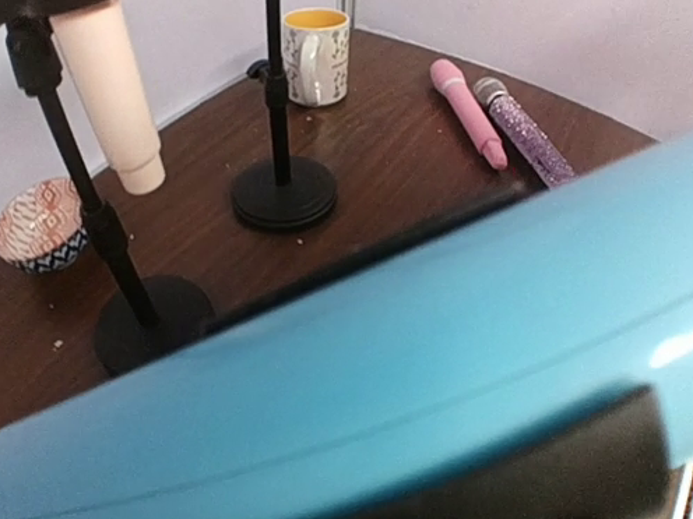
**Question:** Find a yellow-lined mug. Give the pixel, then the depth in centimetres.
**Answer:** (315, 56), 53 centimetres

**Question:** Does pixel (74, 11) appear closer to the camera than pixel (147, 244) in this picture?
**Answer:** Yes

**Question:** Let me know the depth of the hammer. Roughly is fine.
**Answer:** This image doesn't seem to have a hammer in it.

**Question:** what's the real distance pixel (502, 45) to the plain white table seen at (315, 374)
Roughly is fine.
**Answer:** I don't see a plain white table.

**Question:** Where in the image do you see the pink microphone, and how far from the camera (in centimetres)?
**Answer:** (467, 112), 58 centimetres

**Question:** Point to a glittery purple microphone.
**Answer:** (523, 129)

